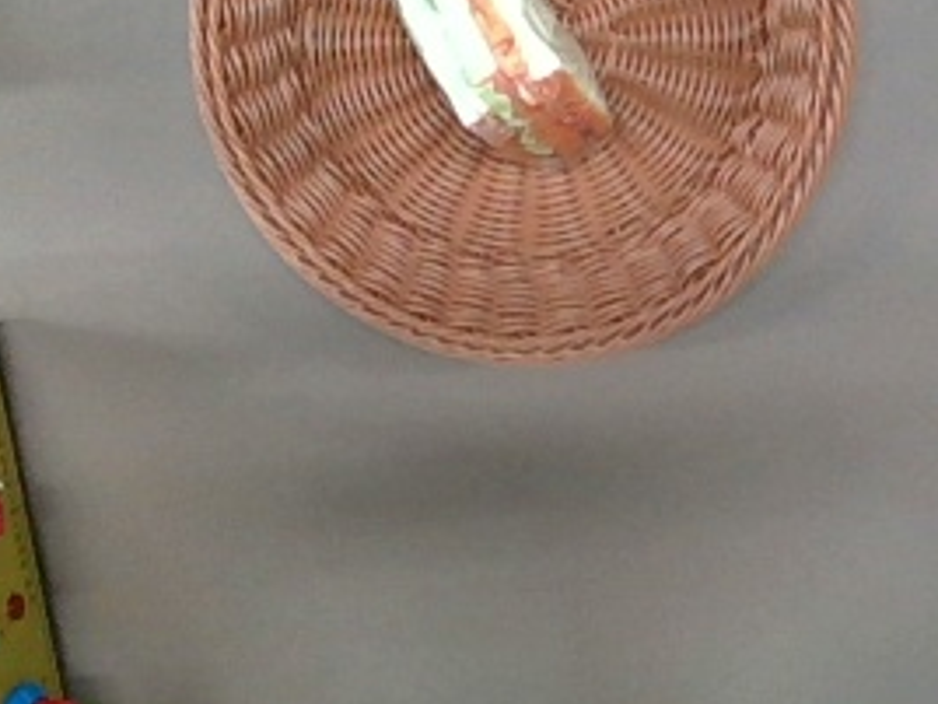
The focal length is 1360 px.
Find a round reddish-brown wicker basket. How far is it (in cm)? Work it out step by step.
Position in the image: (694, 176)
Endpoints: (190, 24), (855, 24)
Size in the image = 855 - 190 = 665 px
Physical size ≈ 29.2 cm
Distance = focal length * physical size / size in the image = 1360 * 29.2 / 665 = 59.7 cm
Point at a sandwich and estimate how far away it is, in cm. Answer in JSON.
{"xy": [484, 8], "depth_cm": 54.3}
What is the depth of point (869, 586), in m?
0.728
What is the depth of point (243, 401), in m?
0.699
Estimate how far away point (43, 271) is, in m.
0.680
